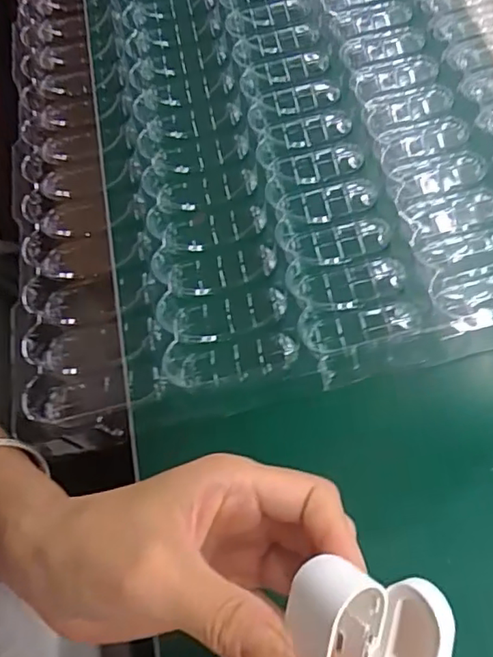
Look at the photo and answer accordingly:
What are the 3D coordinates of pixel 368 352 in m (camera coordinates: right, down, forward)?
(0.072, 0.012, 0.309)

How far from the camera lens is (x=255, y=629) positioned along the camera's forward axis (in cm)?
19.2

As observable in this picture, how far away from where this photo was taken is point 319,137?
368mm

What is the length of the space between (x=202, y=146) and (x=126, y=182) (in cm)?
5.8

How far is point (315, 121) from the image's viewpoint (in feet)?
1.22

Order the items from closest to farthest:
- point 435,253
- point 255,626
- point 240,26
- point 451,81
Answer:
point 255,626 < point 435,253 < point 451,81 < point 240,26

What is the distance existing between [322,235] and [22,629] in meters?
0.29

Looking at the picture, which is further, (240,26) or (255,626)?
(240,26)

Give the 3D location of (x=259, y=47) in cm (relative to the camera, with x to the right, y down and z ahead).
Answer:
(1.1, -21.9, 40.0)

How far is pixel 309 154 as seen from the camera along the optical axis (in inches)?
14.42

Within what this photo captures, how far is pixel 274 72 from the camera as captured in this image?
39.4 centimetres

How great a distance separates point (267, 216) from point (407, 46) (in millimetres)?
179

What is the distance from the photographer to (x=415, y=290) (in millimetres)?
316

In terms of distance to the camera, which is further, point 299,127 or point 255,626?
point 299,127

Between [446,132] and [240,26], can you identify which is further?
[240,26]

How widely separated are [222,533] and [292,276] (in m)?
0.14

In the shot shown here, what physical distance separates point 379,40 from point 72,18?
253mm

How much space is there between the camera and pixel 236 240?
1.146ft

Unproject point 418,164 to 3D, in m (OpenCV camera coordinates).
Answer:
(0.117, -0.112, 0.344)

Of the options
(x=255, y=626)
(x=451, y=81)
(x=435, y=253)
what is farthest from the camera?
(x=451, y=81)

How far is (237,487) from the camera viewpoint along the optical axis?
22.8 centimetres

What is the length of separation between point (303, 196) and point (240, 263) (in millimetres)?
64

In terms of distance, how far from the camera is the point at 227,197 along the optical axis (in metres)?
0.36
